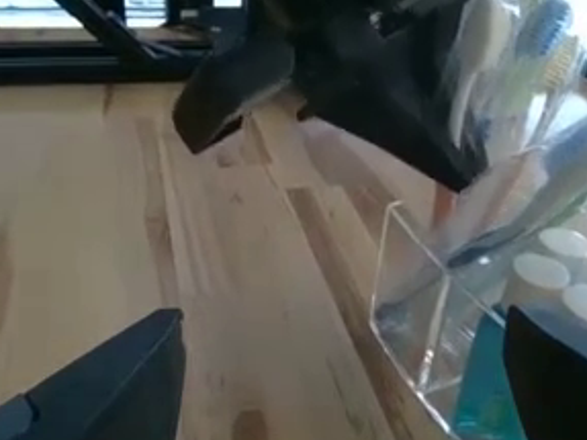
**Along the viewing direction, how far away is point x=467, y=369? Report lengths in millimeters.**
296

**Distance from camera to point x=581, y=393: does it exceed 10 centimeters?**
No.

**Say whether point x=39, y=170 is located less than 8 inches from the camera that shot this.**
No.

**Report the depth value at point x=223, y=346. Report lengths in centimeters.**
34.8

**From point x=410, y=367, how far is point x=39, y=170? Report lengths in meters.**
0.309

